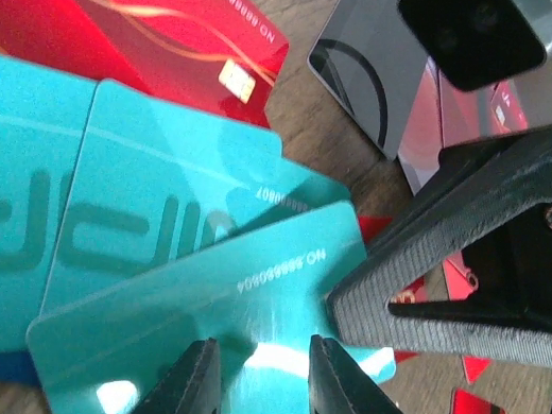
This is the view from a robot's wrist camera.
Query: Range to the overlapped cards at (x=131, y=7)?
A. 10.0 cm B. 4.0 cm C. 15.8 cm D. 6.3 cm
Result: A. 10.0 cm
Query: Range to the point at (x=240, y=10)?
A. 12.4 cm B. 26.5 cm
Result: A. 12.4 cm
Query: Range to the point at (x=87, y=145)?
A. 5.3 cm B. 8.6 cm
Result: B. 8.6 cm
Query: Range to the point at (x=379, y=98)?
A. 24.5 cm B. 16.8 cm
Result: B. 16.8 cm
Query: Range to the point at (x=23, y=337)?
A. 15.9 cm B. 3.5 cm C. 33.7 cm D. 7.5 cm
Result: D. 7.5 cm
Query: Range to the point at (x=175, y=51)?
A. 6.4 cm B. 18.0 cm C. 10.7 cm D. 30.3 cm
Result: C. 10.7 cm
